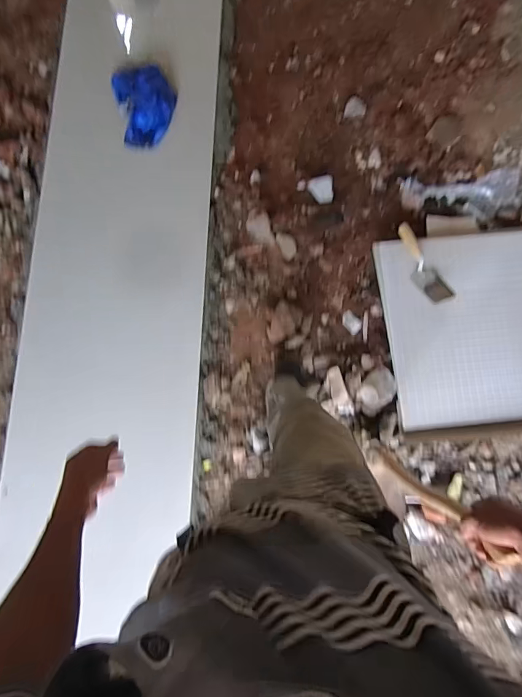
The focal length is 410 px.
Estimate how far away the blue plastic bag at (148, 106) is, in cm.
145.0
